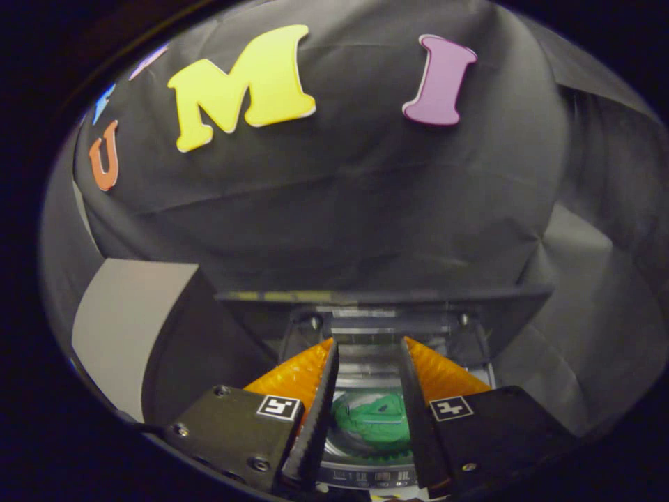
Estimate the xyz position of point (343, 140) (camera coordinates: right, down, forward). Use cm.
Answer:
(1.0, -27.3, 43.1)

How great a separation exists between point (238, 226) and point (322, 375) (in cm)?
61.0

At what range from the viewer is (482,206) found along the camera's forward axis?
19.45 inches

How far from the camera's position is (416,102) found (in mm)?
341

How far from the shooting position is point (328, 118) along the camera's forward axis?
0.387 meters

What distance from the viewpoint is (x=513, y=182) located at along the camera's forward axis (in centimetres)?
39.5

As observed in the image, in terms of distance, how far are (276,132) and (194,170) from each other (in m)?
0.263

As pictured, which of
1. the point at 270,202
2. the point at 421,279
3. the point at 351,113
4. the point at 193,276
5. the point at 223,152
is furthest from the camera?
the point at 421,279

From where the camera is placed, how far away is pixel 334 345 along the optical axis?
0.137m

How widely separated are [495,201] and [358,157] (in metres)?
0.377

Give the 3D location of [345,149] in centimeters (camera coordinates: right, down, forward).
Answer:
(1.5, -25.6, 44.9)

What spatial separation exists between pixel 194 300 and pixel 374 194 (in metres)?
0.476

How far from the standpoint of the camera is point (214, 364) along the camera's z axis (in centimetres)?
24.9

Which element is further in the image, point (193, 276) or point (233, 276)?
point (233, 276)

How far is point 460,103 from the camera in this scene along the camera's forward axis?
328mm

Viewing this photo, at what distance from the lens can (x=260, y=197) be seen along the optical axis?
550 mm

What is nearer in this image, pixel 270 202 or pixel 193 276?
pixel 193 276

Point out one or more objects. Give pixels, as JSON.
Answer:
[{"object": "pale grey panel", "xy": [124, 328]}, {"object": "small washing machine", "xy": [368, 475]}]
